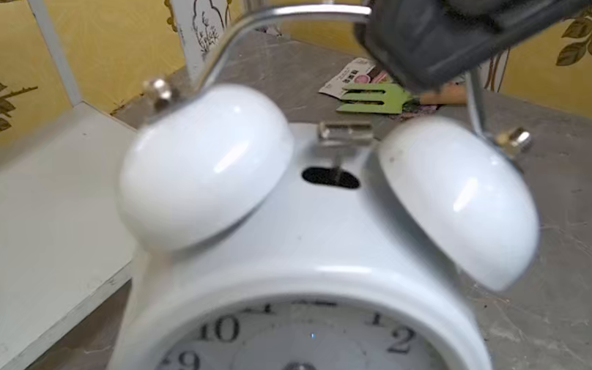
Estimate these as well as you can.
Seen from the camera, the spot at [200, 195] lies at a depth of 83 millimeters.
The spot at [419, 209] lies at roughly 87 millimeters from the camera.
Between the spot at [24, 296] and the spot at [2, 220], the greater distance from the camera belongs to the spot at [2, 220].
Looking through the camera, the spot at [169, 134] is about 85 millimeters away.
The image puts the spot at [83, 282] at a depth of 295 millimeters.
Relative to the camera, the spot at [93, 20] sits at a depth of 721 millimeters.
